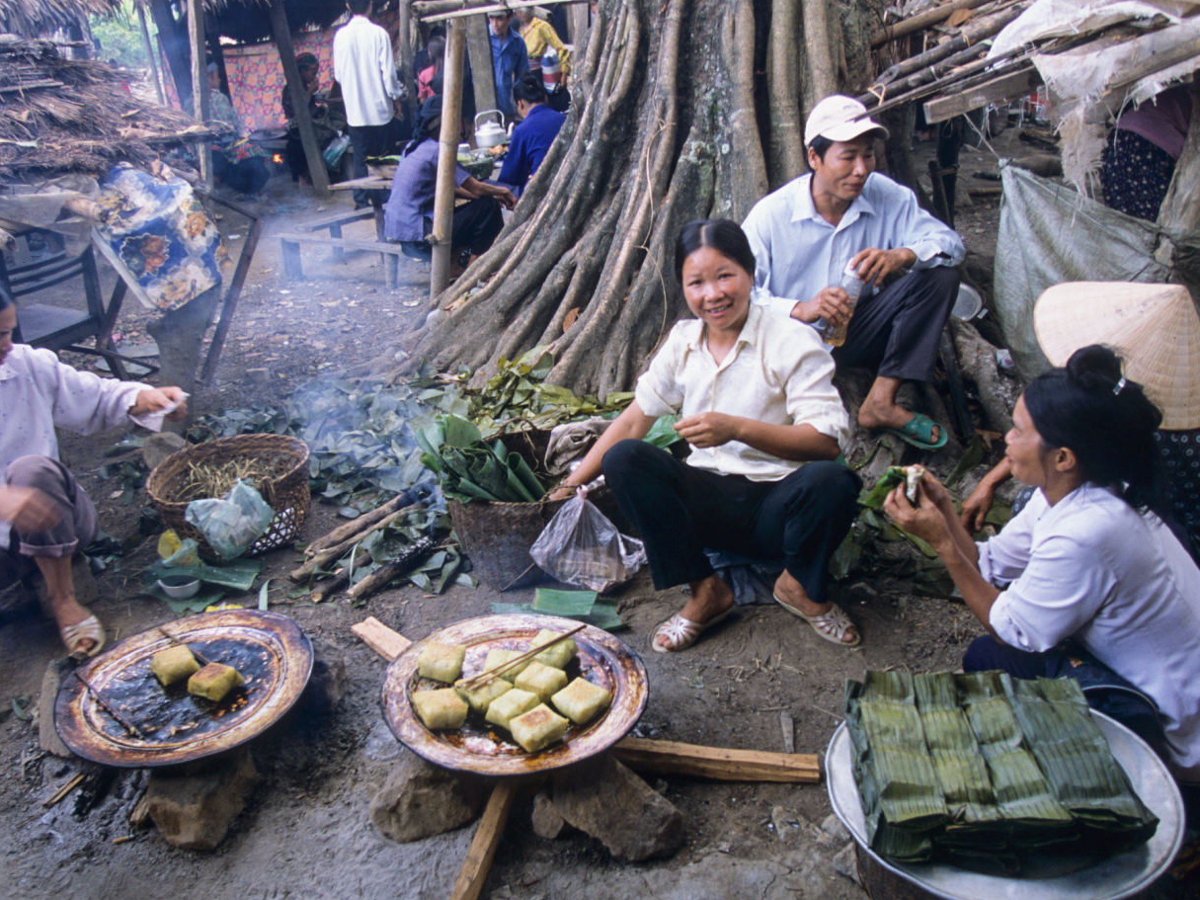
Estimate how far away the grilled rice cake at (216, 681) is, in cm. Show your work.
Edge pixels: (191, 694), (231, 666)
Actual size ≈ 17.0 cm
Apparent size = sqrt((231 - 191)^2 + (694 - 666)^2) = 49 px
Focal length ≈ 910 px
Depth = focal length * actual size / apparent size = 910 * 17.0 / 49 = 315.7 cm
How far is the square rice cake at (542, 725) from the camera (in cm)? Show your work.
Edge pixels: (515, 741), (561, 715)
Actual size ≈ 16.0 cm
Apparent size = sqrt((561 - 515)^2 + (741 - 715)^2) = 53 px
Depth = focal length * actual size / apparent size = 910 * 16.0 / 53 = 274.7 cm
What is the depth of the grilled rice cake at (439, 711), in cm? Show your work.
Edge pixels: (413, 707), (468, 707)
Actual size ≈ 17.5 cm
Apparent size = 468 - 413 = 55 px
Depth = focal length * actual size / apparent size = 910 * 17.5 / 55 = 289.5 cm
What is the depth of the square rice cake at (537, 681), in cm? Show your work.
Edge pixels: (521, 670), (562, 688)
Actual size ≈ 14.6 cm
Apparent size = sqrt((562 - 521)^2 + (688 - 670)^2) = 45 px
Depth = focal length * actual size / apparent size = 910 * 14.6 / 45 = 295.2 cm
